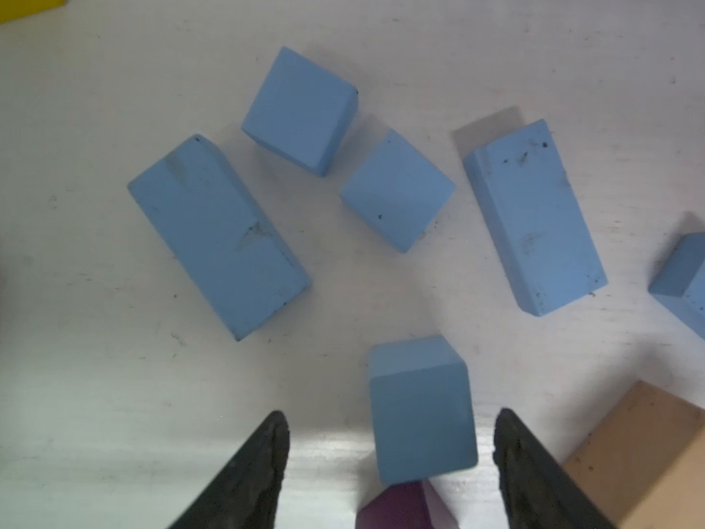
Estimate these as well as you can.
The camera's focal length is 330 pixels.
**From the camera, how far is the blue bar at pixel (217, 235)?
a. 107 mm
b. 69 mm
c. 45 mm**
a

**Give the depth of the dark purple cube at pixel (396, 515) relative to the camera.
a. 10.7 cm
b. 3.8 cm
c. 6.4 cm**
a

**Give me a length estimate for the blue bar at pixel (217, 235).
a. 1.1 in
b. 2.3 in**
b

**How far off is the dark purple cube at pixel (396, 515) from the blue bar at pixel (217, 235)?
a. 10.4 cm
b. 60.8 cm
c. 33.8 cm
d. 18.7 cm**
a

